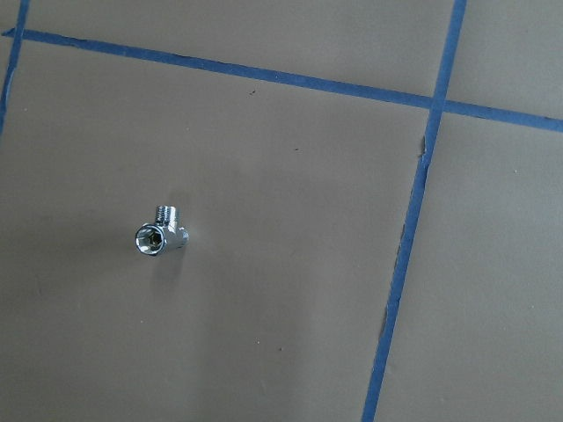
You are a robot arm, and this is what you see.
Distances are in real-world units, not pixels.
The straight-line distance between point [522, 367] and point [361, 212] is 7.2 inches.
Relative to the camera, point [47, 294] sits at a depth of 15.2 inches.
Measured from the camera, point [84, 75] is 15.1 inches away.
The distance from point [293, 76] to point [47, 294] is 12.2 inches.
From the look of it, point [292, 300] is 14.1 inches from the camera.
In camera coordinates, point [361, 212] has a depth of 13.9 inches.
